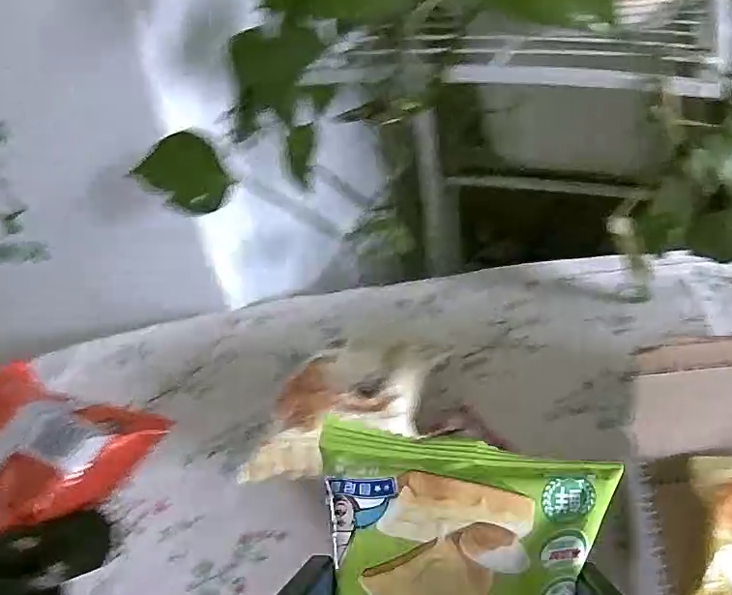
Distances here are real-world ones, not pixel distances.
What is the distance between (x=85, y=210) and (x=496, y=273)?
11.01 inches

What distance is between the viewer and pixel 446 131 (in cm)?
65.7

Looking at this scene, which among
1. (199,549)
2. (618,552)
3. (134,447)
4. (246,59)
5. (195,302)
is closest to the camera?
(134,447)

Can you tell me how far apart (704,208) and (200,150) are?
273 millimetres

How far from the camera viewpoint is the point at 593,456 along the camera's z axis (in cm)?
33.2

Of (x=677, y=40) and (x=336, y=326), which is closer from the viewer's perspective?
(x=677, y=40)

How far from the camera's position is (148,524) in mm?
348

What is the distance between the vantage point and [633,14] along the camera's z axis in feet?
1.175

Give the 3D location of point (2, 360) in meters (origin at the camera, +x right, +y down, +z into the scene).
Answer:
(-0.362, 0.050, 0.649)

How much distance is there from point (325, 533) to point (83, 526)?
157mm

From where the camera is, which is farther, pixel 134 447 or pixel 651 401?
pixel 651 401

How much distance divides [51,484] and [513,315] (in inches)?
12.18

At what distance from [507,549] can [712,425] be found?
0.600 ft

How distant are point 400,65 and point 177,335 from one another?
23.8 cm

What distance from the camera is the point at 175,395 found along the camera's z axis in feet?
1.415

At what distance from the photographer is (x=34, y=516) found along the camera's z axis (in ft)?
0.595

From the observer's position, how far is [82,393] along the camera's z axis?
0.454 meters

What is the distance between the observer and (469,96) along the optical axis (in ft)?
2.178

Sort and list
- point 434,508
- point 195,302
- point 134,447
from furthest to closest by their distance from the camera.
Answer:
point 195,302 → point 134,447 → point 434,508

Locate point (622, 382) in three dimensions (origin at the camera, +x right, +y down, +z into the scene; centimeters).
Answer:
(13.8, 4.4, 36.9)

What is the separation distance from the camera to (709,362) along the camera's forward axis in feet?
0.830

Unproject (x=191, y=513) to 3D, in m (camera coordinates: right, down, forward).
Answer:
(-0.091, 0.107, 0.350)

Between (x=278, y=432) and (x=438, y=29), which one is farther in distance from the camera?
(x=438, y=29)
